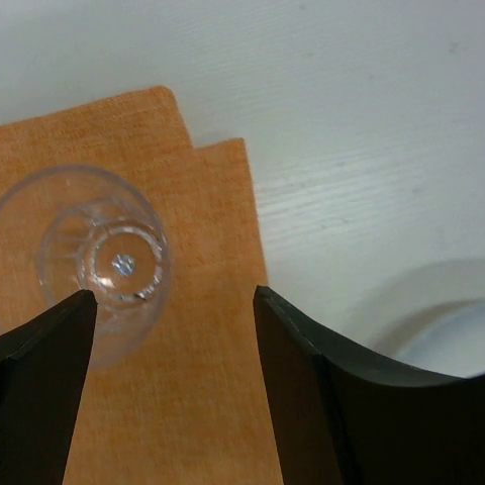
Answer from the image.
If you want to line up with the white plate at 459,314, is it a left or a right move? Right
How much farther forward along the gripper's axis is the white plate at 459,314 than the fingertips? 37 millimeters
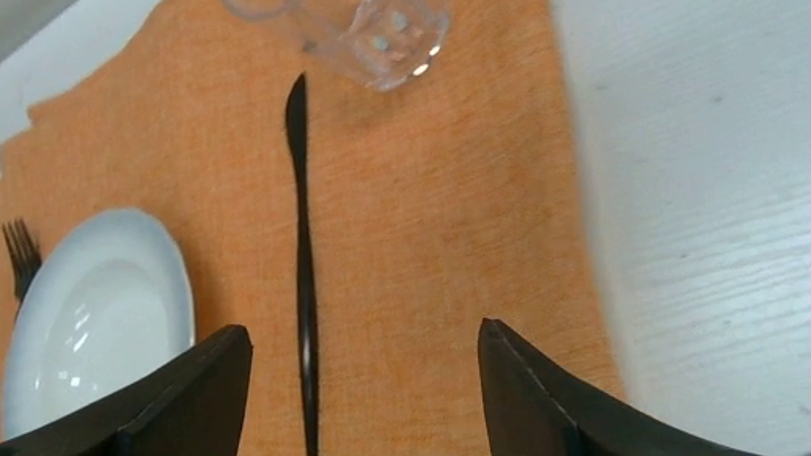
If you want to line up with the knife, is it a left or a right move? Left
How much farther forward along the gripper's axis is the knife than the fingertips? 119 millimeters
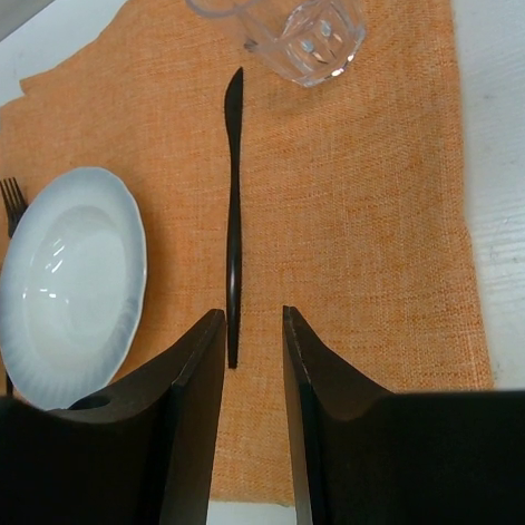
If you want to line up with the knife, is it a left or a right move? Left
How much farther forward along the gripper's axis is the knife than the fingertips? 134 millimeters
